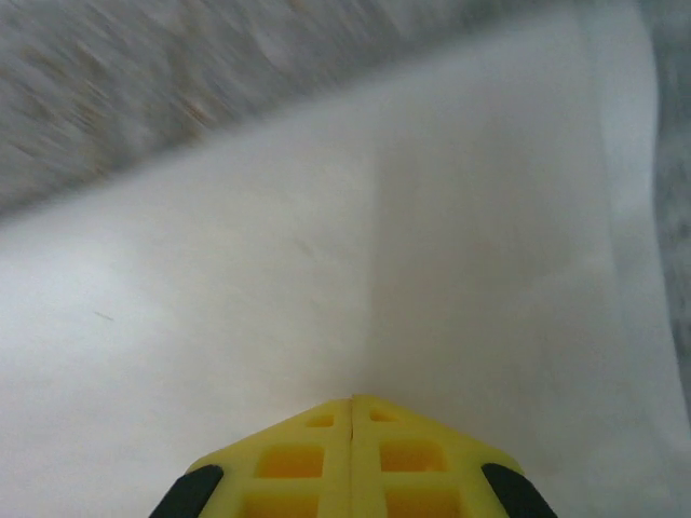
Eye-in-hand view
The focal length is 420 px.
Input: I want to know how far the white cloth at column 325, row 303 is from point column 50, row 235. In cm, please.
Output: Approx. 7.7 cm.
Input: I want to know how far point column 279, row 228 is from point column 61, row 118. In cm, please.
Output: Approx. 6.1 cm.
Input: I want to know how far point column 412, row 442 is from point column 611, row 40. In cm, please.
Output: Approx. 7.8 cm.
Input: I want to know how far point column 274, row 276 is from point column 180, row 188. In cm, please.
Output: Approx. 3.0 cm.
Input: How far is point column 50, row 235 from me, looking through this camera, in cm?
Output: Approx. 11.1 cm.
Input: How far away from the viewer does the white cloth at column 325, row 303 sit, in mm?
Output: Approx. 97 mm.
